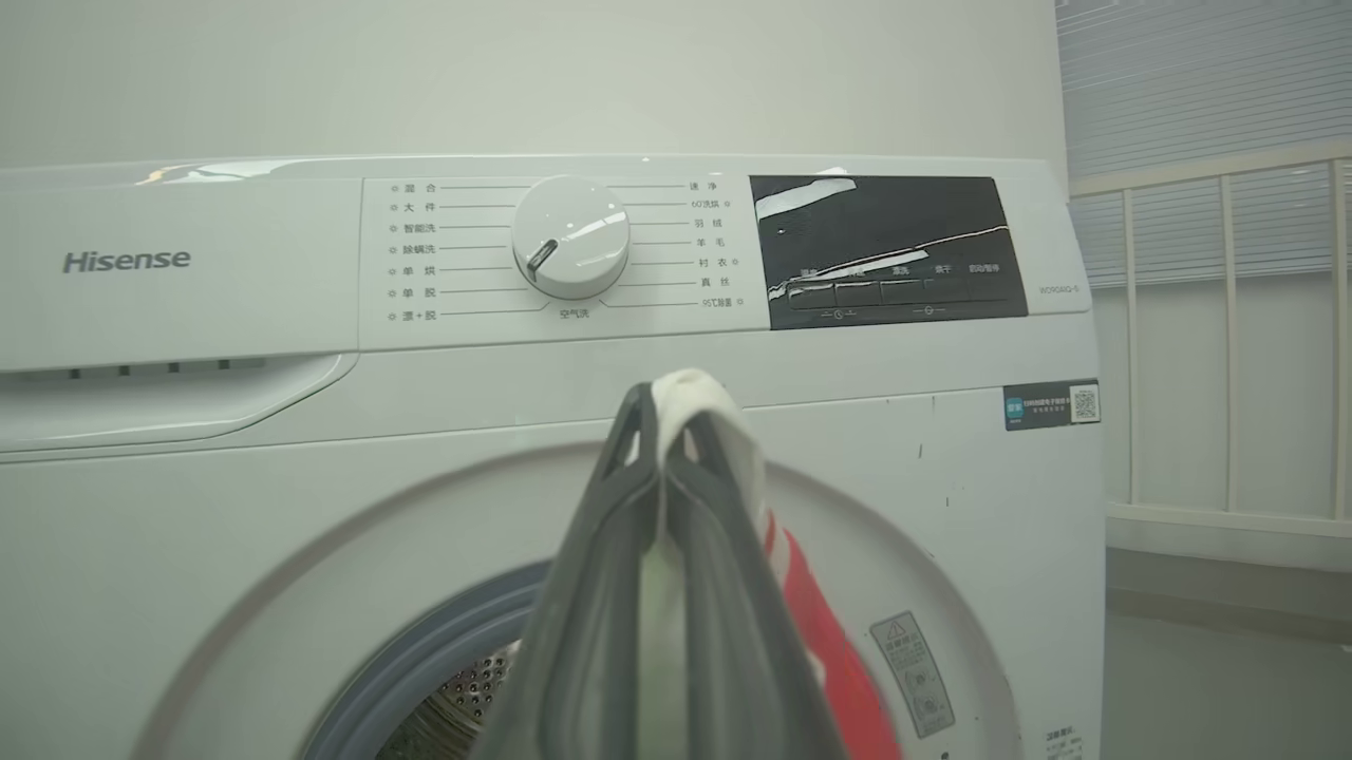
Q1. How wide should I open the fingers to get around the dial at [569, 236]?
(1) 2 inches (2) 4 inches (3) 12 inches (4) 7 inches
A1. 1

